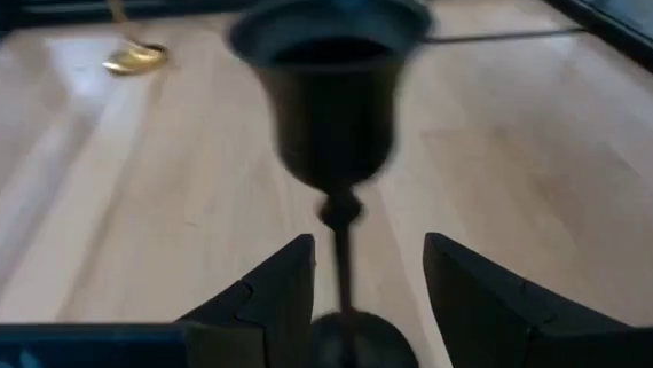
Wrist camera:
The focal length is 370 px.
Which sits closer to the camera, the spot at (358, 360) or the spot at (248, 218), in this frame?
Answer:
spot at (358, 360)
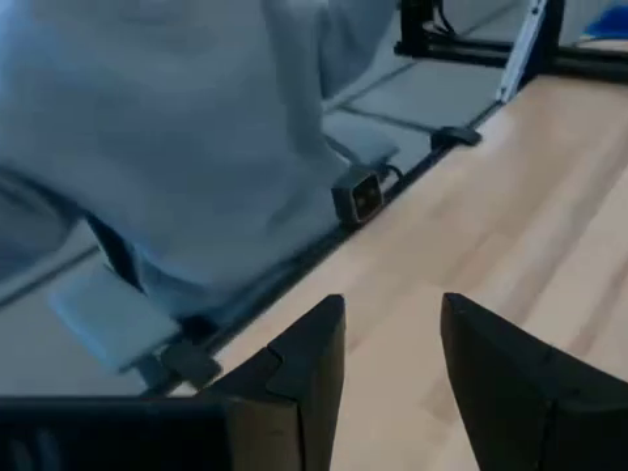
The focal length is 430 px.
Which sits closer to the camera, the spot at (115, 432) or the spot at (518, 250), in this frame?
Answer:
spot at (115, 432)
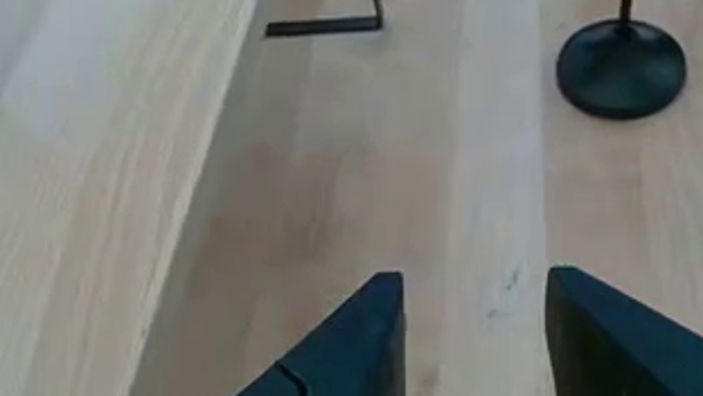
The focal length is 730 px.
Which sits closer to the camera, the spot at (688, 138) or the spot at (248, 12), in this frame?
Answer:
spot at (248, 12)
